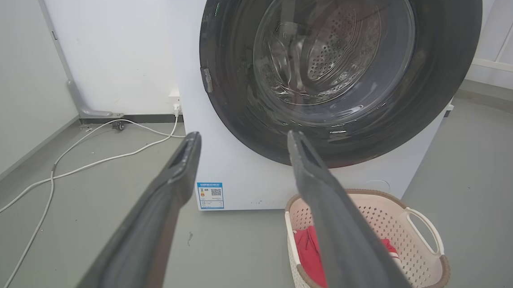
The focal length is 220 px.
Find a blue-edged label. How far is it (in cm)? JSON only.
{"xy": [209, 190], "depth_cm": 62.4}
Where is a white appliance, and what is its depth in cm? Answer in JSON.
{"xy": [249, 181], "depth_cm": 60.6}
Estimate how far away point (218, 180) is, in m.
0.605
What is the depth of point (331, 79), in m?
0.497
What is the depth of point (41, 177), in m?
0.851
